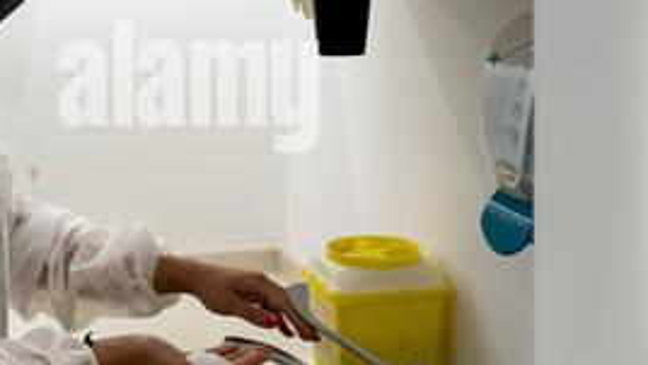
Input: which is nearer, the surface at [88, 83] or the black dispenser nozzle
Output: The black dispenser nozzle is nearer.
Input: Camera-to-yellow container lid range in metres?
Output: Depth: 1.92 m.
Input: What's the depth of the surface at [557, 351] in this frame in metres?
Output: It's roughly 1.21 m from the lens.
